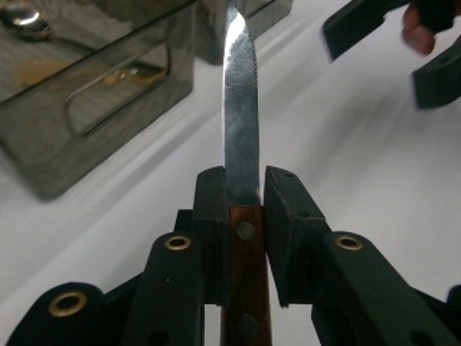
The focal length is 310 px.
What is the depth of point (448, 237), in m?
0.20
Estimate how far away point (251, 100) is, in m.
0.11
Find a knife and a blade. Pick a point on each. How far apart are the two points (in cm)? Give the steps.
Knife: pixel (247, 320), depth ≈ 7.8 cm
Blade: pixel (239, 94), depth ≈ 10.8 cm
Difference in the image plane ≈ 6.4 cm
Depth difference = 10.8 - 7.8 = 3.0 cm
Distance = √(difference in the image plane² + depth difference²) = √(6.4² + 3.0²) = 7.1 cm
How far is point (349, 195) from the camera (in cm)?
21.3
